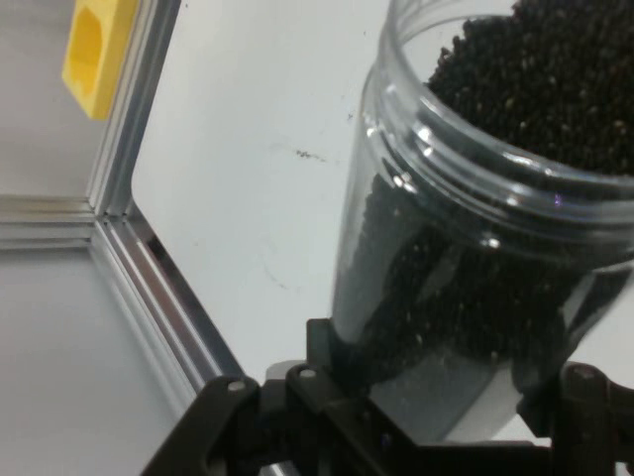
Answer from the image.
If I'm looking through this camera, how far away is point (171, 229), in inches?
The distance from the camera to point (171, 229) is 26.3 in.
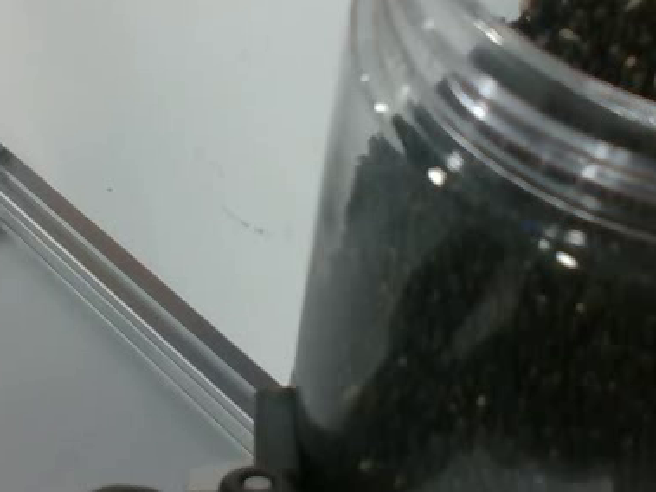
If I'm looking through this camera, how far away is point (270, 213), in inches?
The distance from the camera to point (270, 213) is 18.0 in.
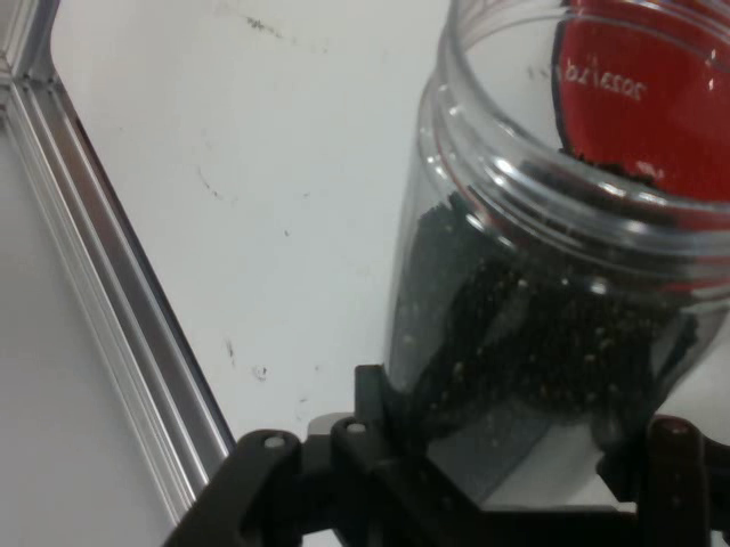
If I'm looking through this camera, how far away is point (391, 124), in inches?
The distance from the camera to point (391, 124) is 14.3 in.
